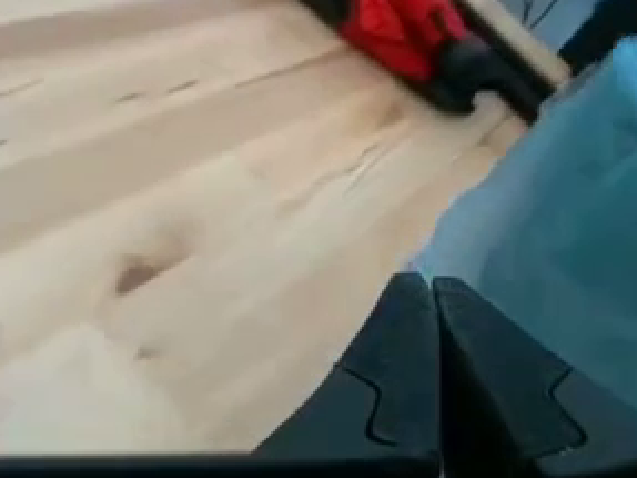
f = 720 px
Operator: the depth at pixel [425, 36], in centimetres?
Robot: Looks like 57.3 cm.
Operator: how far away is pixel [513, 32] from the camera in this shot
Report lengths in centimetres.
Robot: The camera is 75.5 cm from pixel [513, 32].
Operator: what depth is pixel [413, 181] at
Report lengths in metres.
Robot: Its depth is about 0.525 m.
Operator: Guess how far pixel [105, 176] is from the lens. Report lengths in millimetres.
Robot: Close to 388 mm.
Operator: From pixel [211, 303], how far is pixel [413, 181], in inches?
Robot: It comes to 8.2 in.
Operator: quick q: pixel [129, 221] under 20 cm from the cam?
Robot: no
